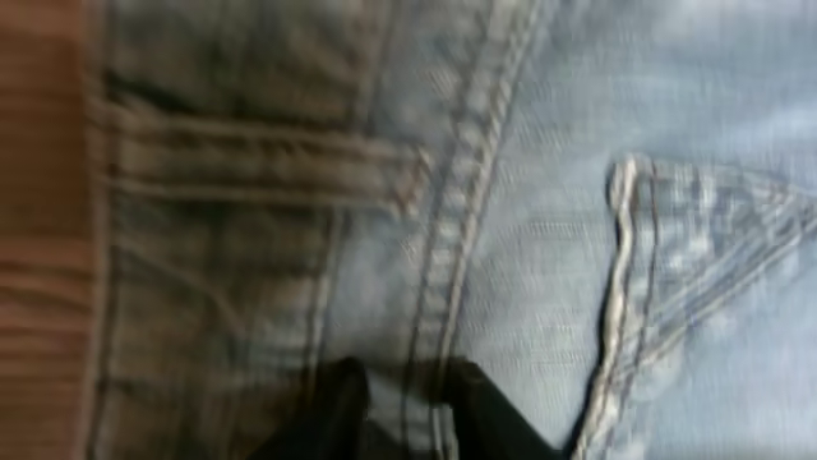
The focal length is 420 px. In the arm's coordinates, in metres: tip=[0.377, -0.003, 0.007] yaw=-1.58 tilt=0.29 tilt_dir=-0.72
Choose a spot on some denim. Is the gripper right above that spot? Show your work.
Denim: at (418, 183)
Where the gripper would land: (397, 350)
Error right in the picture ≈ 0.005 m
Error up in the picture ≈ 0.043 m
Picture right, in the arm's axes = (cos(yaw), sin(yaw)) = (cos(-1.58), sin(-1.58)) = (-0.009, -1.000)
Picture up, in the arm's axes = (-sin(yaw), cos(yaw)) = (1.000, -0.009)
Move = error right * picture right + error up * picture up = 0.005 * (-0.009, -1.000) + 0.043 * (1.000, -0.009) = (0.043, -0.005) m
New position = tip + move = (0.377, -0.003) + (0.043, -0.005) = (0.420, -0.008) m
Distance to move = sqrt(0.043^2 + (-0.005)^2) = 0.043 m
Lined up (within 0.02 m)? 0.043 >= 0.02, so no
